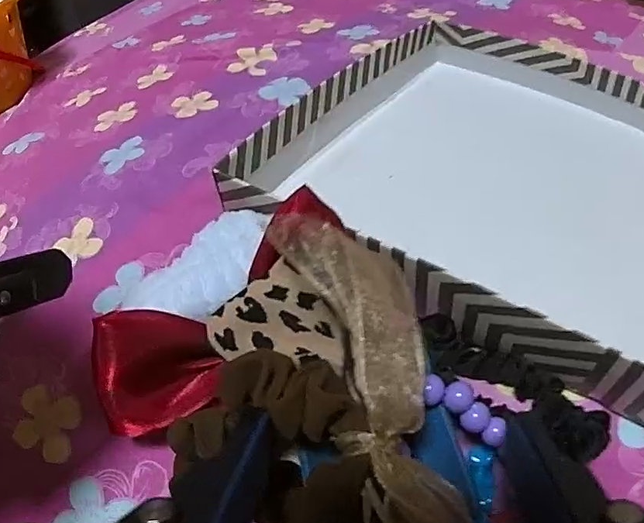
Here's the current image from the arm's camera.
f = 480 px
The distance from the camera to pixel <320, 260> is 131 mm.
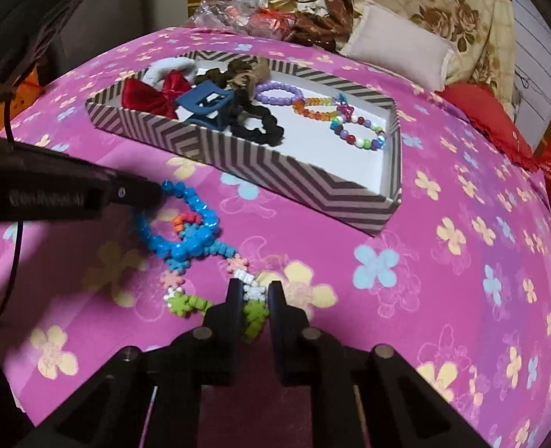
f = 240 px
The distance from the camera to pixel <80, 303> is 104 mm.
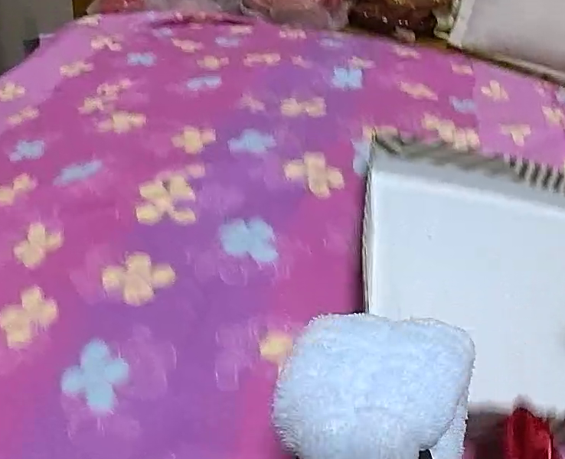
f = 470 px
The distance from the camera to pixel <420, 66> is 611 mm.
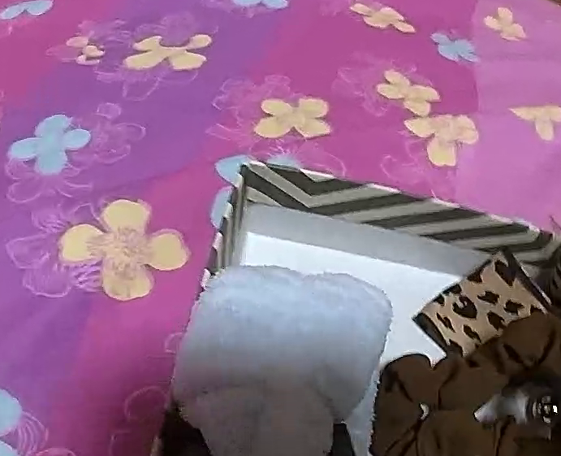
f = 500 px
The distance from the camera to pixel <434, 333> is 170 mm.
